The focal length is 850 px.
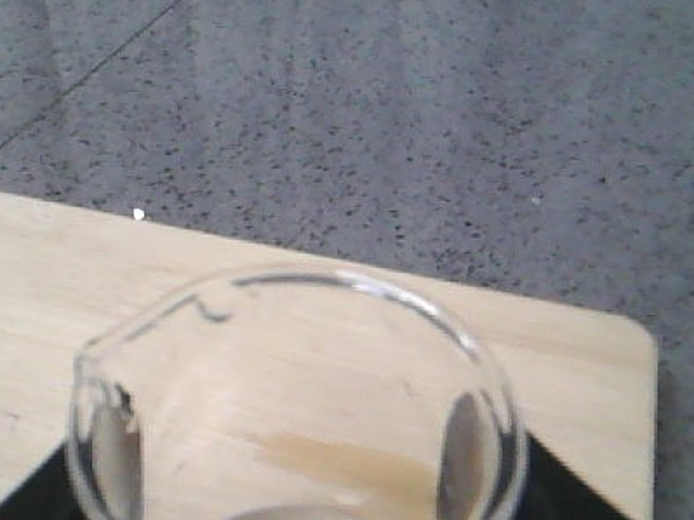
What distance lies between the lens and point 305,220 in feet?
0.822

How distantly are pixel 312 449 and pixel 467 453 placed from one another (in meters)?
0.030

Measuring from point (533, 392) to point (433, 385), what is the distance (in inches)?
2.64

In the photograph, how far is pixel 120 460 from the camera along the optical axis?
10.2 centimetres

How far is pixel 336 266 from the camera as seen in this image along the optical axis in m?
0.213

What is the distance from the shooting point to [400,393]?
11.8cm

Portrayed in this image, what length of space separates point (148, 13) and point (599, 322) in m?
0.259

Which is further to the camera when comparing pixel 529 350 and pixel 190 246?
pixel 190 246

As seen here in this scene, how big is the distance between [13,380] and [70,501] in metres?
0.098

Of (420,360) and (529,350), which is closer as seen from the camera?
(420,360)

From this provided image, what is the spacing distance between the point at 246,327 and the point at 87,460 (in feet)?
0.088

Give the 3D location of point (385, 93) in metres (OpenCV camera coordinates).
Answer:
(0.014, -0.061, 0.311)

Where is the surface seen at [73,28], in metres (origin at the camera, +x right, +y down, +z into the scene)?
(-0.116, -0.099, 0.356)

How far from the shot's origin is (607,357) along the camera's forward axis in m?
0.182

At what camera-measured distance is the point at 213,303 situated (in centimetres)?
10.7

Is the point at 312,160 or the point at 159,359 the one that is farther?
the point at 312,160

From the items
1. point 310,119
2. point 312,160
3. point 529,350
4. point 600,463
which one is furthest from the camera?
point 310,119

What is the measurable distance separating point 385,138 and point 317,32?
89mm

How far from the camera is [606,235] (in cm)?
24.5

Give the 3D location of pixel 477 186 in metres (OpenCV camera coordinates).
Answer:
(0.040, -0.023, 0.264)

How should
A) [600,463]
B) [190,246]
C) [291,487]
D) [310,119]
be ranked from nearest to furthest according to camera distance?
1. [291,487]
2. [600,463]
3. [190,246]
4. [310,119]

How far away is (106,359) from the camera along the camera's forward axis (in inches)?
3.96

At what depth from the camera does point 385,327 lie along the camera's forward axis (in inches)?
4.39
